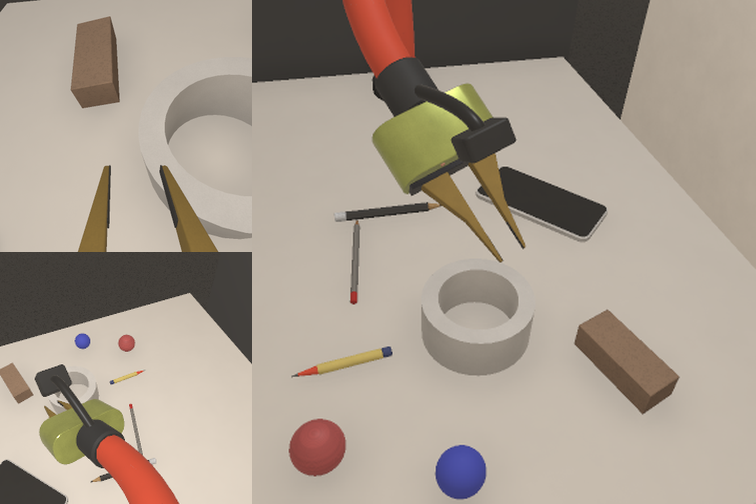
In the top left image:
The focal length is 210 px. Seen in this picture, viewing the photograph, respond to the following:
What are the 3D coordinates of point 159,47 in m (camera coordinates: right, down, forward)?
(0.036, -0.086, 0.231)

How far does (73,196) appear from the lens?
16.6 cm

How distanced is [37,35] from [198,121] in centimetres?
24.9

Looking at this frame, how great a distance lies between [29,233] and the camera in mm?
158

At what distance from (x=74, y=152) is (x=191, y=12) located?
0.208 meters

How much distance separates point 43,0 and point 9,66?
0.147 m

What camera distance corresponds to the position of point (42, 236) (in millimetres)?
155

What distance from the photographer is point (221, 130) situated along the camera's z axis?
6.71 inches

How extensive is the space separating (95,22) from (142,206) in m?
0.190

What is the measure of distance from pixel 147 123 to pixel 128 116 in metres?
0.064

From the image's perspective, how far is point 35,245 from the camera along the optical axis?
153mm

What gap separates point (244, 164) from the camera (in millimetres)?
154

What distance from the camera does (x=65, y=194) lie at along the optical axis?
16.8 cm

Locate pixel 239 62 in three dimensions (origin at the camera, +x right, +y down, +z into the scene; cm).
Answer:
(7.4, -4.2, 14.1)

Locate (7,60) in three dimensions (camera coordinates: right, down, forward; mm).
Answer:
(-158, -87, 274)

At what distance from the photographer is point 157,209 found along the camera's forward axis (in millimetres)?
150

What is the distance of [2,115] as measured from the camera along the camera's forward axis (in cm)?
22.5
